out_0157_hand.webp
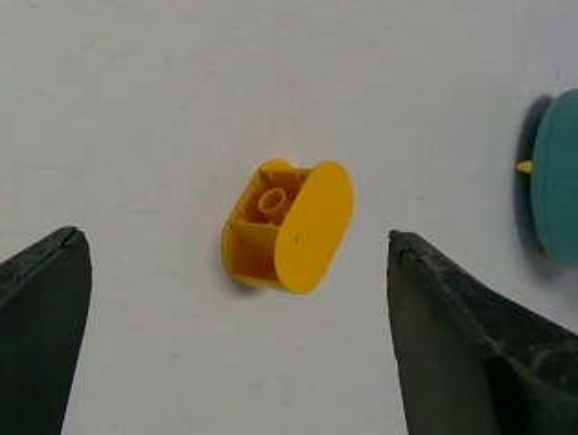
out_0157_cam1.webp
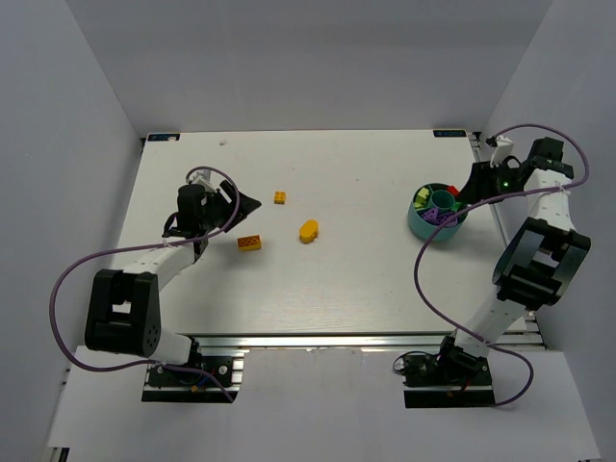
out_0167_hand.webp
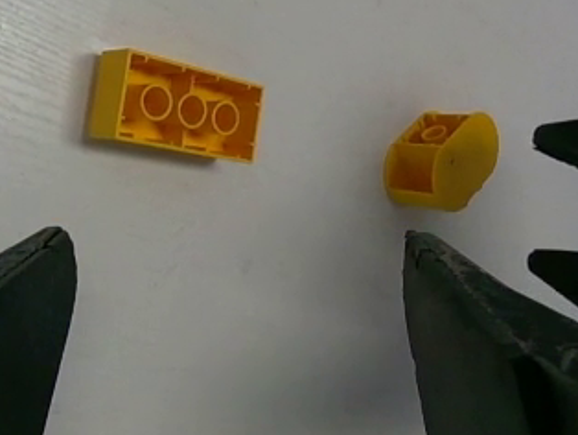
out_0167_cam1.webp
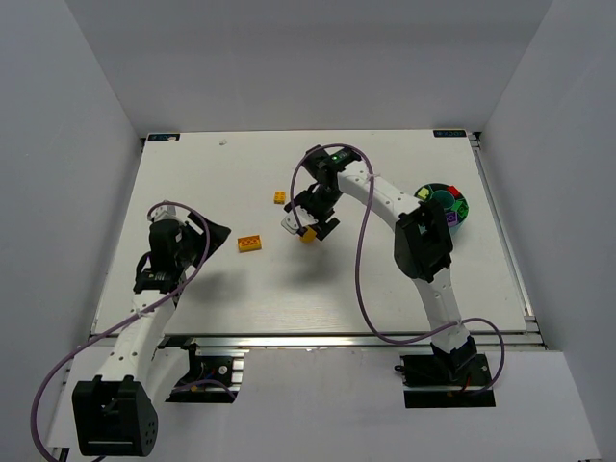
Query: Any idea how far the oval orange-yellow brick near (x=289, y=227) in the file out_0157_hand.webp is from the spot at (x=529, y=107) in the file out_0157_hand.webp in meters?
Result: 0.344 m
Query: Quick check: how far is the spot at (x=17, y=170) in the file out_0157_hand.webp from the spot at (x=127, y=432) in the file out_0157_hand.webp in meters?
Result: 0.113 m
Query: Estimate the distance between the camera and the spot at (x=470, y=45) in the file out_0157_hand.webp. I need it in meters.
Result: 0.489 m
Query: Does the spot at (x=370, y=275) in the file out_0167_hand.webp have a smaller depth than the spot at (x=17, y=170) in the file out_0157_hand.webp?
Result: no
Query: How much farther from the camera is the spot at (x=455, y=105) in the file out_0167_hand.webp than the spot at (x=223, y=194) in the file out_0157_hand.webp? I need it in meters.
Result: 0.103 m
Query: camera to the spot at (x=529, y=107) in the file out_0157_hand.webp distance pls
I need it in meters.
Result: 0.575 m
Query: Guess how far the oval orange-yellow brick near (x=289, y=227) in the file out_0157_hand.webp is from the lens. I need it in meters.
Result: 0.303 m
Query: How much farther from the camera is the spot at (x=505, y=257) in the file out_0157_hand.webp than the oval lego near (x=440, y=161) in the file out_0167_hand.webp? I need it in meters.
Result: 0.196 m
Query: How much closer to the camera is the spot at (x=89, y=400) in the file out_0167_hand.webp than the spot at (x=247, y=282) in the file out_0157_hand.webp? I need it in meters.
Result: 0.046 m
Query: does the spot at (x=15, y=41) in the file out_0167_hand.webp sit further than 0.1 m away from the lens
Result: yes
